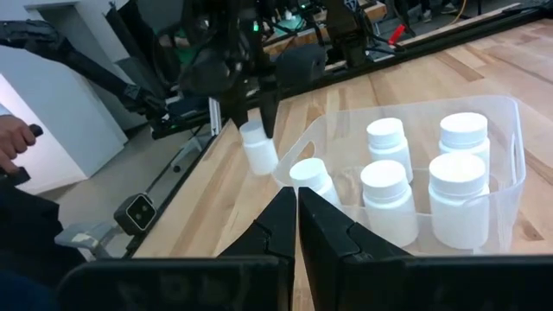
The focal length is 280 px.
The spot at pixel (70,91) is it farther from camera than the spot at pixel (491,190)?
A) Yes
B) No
A)
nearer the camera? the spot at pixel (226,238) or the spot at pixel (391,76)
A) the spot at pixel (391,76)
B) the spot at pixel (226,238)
B)
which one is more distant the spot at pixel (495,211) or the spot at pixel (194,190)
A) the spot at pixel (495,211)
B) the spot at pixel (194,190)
B)
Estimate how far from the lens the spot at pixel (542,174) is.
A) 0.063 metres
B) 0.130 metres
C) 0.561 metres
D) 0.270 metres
D)
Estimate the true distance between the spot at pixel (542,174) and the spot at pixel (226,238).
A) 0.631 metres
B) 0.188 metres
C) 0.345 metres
C)
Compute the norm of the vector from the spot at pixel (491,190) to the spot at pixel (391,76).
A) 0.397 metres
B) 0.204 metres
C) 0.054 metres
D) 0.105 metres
A)
